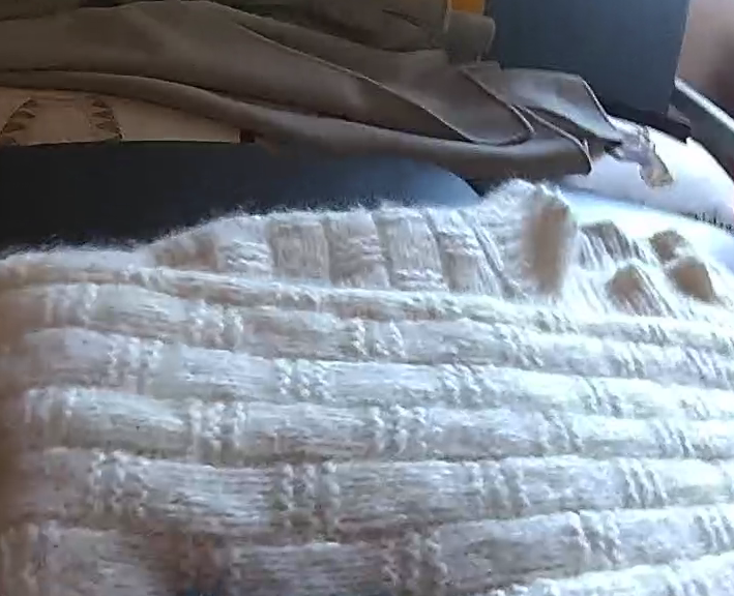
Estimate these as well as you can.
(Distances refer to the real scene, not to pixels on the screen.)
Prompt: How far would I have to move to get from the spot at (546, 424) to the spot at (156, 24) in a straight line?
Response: around 0.576 m

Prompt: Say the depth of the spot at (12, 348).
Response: around 0.133 m

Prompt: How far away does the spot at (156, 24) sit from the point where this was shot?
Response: around 0.574 m

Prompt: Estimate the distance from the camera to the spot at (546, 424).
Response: around 0.158 m

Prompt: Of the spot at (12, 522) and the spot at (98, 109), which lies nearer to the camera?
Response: the spot at (12, 522)

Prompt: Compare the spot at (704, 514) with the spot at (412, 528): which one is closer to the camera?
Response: the spot at (412, 528)

